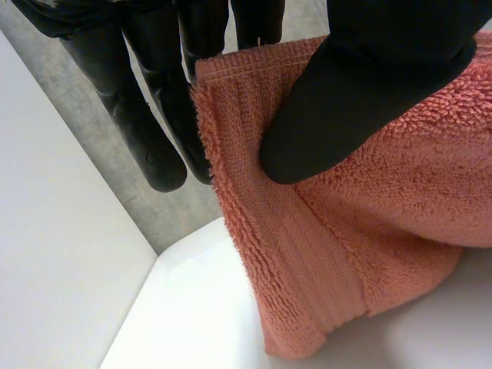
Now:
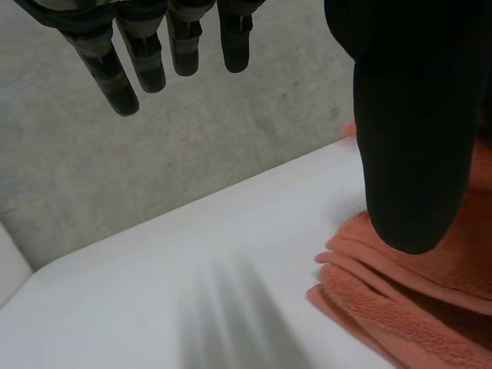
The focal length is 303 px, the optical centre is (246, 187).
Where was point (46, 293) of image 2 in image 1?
[179, 269]
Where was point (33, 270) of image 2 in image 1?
[158, 255]
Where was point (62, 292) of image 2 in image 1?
[195, 266]
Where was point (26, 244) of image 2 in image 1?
[148, 230]
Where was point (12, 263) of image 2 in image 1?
[141, 246]
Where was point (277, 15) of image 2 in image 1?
out of view
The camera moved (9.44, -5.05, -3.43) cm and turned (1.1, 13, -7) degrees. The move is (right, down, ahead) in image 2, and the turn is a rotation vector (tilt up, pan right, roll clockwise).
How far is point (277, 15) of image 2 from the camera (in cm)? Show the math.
Same point in image 1: out of view, so can't triangulate
Depth by eye ≈ 66.9 cm
